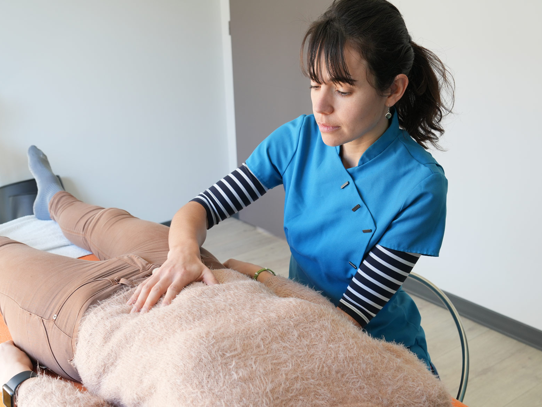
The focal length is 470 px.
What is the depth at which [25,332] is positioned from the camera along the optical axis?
1137mm

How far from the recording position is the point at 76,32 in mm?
2661

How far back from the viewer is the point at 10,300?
1200 mm

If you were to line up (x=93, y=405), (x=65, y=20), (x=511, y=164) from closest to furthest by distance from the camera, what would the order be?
(x=93, y=405) → (x=511, y=164) → (x=65, y=20)

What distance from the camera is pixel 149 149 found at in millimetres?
3134

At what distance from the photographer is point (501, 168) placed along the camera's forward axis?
81.0 inches

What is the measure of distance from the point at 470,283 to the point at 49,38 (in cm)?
255

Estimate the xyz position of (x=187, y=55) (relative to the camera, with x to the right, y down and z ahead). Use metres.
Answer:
(-0.55, -0.98, 3.12)

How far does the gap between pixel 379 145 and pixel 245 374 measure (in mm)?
628

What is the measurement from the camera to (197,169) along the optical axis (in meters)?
3.40

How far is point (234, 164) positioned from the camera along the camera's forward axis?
3.55 m

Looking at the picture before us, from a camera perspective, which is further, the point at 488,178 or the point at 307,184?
the point at 488,178

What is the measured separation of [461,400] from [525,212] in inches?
44.9

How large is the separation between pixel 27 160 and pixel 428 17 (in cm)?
226

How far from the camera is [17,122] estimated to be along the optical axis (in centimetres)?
260

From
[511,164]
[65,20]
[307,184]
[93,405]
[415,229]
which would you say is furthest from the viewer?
[65,20]

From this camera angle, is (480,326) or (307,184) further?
(480,326)

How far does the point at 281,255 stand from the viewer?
9.83 ft

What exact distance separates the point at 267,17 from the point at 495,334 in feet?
6.86

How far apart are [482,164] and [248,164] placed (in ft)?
4.24

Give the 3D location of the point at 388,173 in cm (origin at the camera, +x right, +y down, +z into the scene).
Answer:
(27, -7, 110)

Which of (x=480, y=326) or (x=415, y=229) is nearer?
(x=415, y=229)

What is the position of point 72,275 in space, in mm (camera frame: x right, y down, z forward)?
(-500, 180, 1173)
